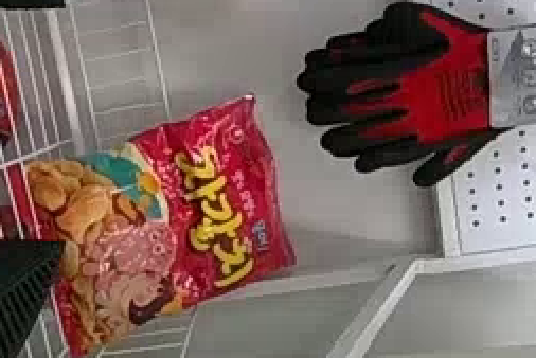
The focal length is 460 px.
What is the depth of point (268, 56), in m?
0.456
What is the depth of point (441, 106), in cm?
35.6
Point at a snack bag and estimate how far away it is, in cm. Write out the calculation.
Location: (159, 206)
Edges: (135, 138), (188, 308)
Apparent size = √((188 − 135)² + (308 − 138)²) = 178 px
Real size ≈ 15.4 cm
Depth = focal length × real size / apparent size = 460 × 15.4 / 178 = 39.8 cm
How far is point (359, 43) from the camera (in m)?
0.379
